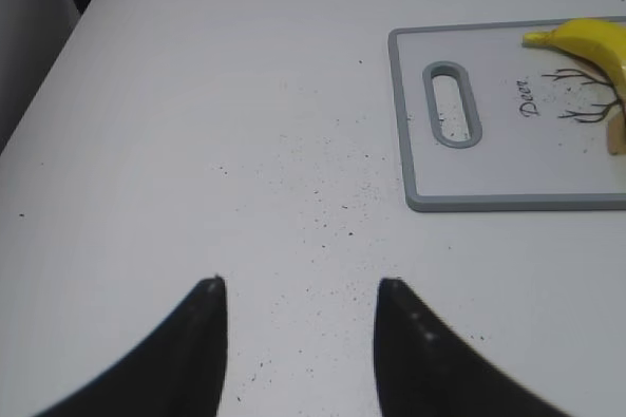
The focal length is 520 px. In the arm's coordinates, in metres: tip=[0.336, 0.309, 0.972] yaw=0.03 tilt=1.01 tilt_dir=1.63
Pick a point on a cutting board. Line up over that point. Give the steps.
Cutting board: at (509, 195)
Where the gripper would land: below the picture
Gap right in the picture ≈ 0.152 m
Gap up in the picture ≈ 0.183 m
Picture right, in the arm's axes = (cos(yaw), sin(yaw)) = (cos(0.03), sin(0.03)) = (1.000, 0.030)
Picture up, in the arm's axes = (-sin(yaw), cos(yaw)) = (-0.030, 1.000)
Move = gap right × picture right + gap up × picture up = 0.152 × (1.000, 0.030) + 0.183 × (-0.030, 1.000) = (0.147, 0.188) m
Goal = tip + move = (0.336, 0.309) + (0.147, 0.188) = (0.483, 0.497) m
Length of the move = √(0.147² + 0.188²) = 0.239 m
Lined up before the move (within 0.02 m)? 0.239 ≥ 0.02, so no
